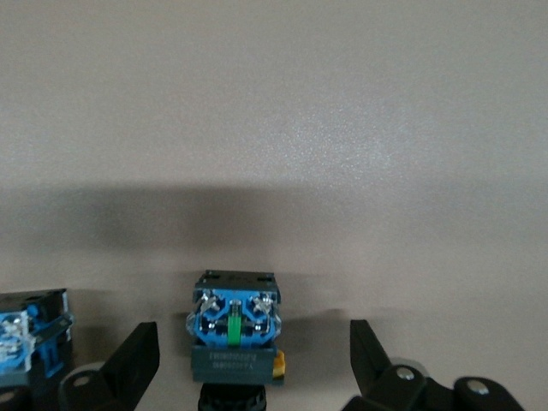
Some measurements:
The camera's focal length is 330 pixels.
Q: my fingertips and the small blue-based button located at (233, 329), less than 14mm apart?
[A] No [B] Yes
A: A
